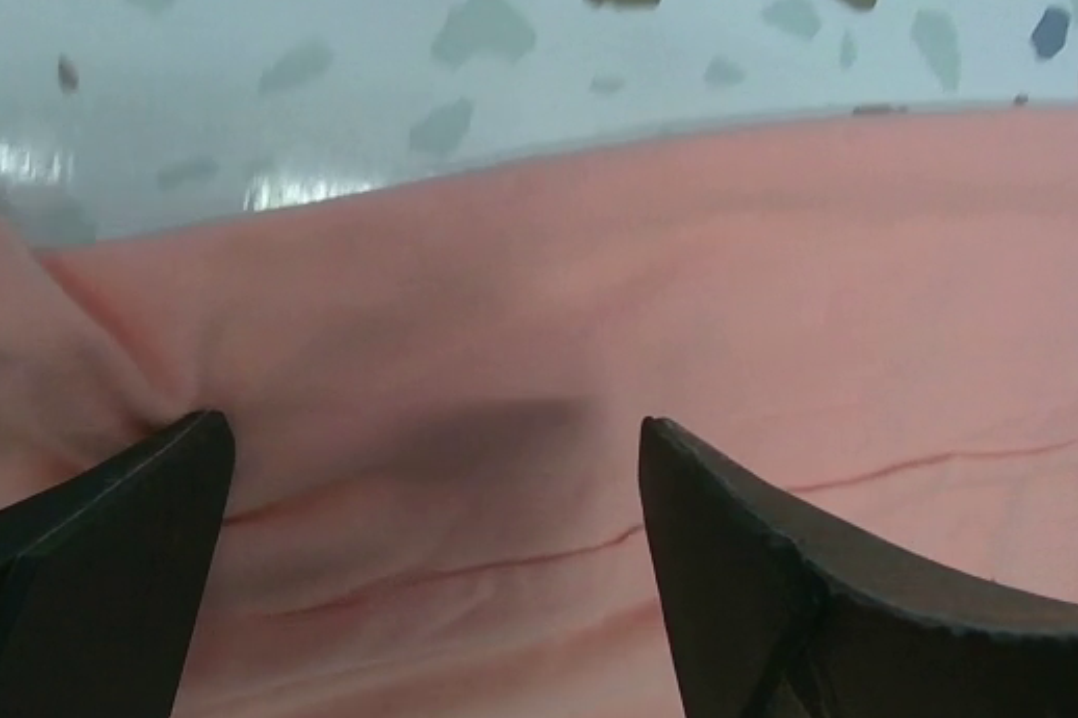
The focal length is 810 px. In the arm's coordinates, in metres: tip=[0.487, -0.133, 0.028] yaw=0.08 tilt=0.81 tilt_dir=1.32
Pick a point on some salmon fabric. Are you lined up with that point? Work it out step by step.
Salmon fabric: pixel (875, 304)
Spot straight below the gripper: (414, 420)
Gap right in the image ≈ 0.121 m
Gap up in the image ≈ 0.019 m
Image right, in the arm's axes = (cos(yaw), sin(yaw)) = (cos(0.08), sin(0.08)) = (0.997, 0.080)
Image up, in the arm's axes = (-sin(yaw), cos(yaw)) = (-0.080, 0.997)
Move = gap right × image right + gap up × image up = 0.121 × (0.997, 0.080) + 0.019 × (-0.080, 0.997) = (0.119, 0.029) m
Goal = tip + move = (0.487, -0.133) + (0.119, 0.029) = (0.606, -0.104) m
Length of the move = √(0.119² + 0.029²) = 0.122 m
Lined up (within 0.02 m)? 0.122 ≥ 0.02, so no
